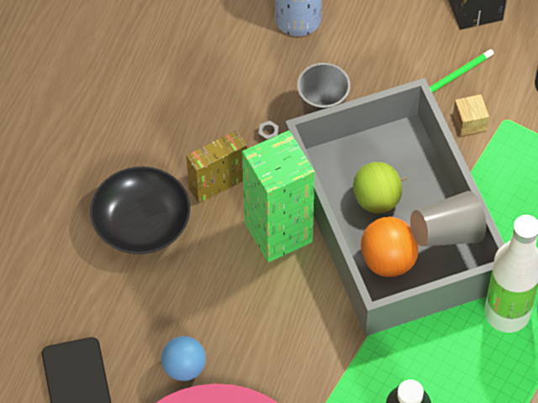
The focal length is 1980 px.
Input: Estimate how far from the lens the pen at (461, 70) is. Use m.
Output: ~2.76 m.
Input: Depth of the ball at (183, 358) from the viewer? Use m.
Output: ~2.49 m.
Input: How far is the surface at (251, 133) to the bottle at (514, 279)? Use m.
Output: ~0.47 m.
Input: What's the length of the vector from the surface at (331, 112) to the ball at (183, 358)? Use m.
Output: ~0.40 m.
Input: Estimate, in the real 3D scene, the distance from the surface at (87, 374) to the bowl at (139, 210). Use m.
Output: ~0.25 m.
